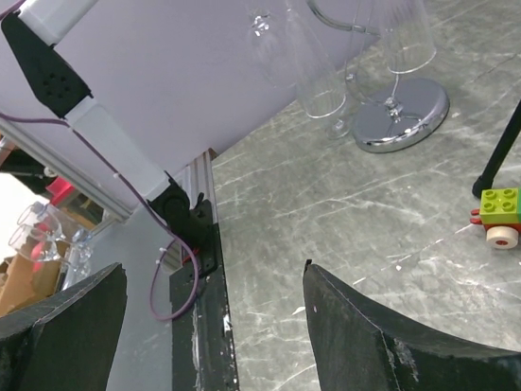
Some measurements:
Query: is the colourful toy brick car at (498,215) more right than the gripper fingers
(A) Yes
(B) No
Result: (A) Yes
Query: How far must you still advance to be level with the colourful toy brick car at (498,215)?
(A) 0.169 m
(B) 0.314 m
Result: (A) 0.169 m
